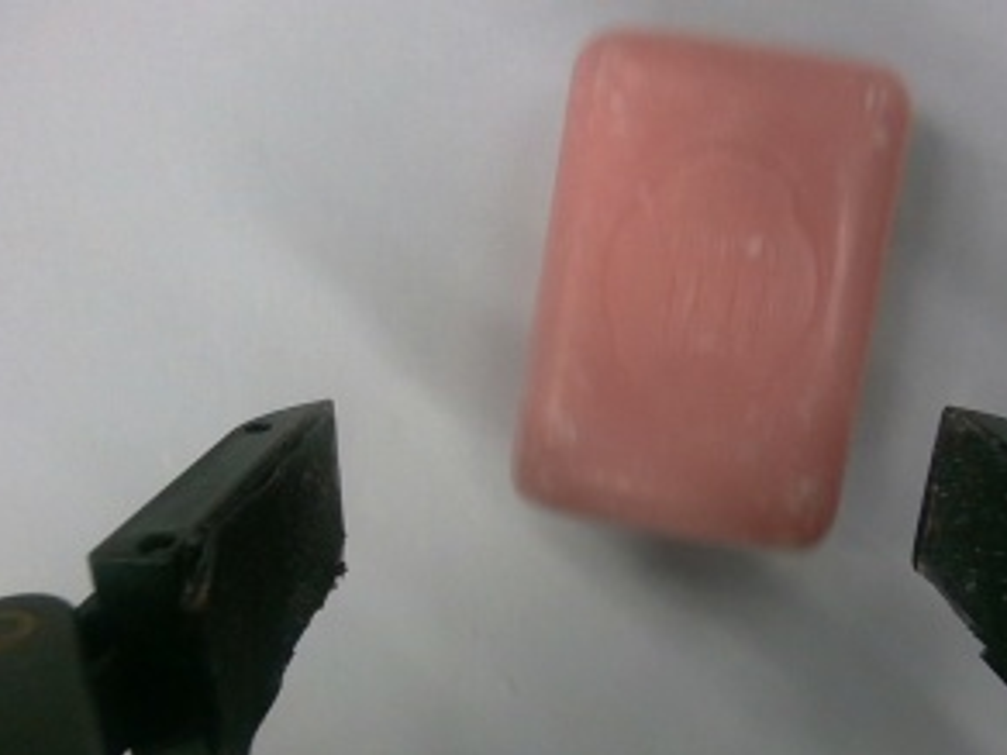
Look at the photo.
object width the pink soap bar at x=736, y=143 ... 5 cm
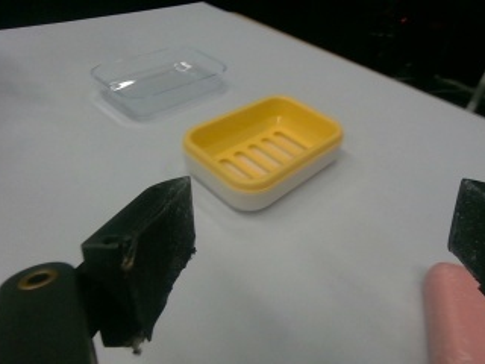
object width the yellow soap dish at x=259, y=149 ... 13 cm
